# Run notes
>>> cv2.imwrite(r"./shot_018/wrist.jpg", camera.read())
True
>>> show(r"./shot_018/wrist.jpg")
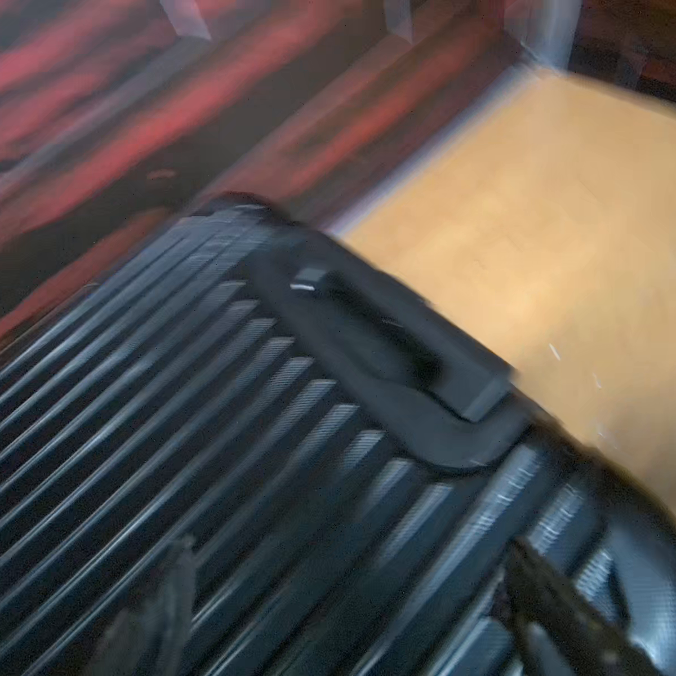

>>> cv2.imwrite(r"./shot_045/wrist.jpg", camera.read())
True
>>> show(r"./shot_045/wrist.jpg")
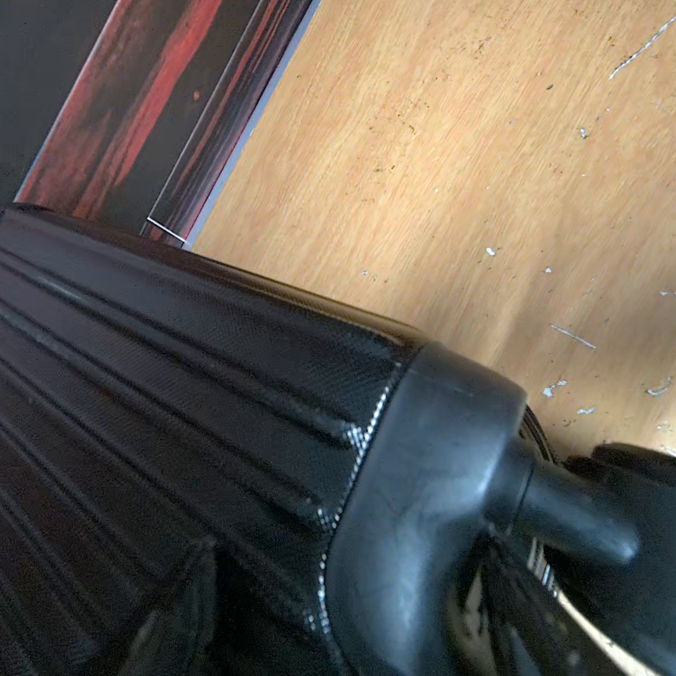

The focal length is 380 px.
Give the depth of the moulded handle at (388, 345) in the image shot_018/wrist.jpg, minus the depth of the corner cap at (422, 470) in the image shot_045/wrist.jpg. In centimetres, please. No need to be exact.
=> 13 cm
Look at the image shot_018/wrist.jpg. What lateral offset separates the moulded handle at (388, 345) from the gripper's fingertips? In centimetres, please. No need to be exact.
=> Right by 3 cm
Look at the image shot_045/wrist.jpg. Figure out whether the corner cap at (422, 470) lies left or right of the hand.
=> Right
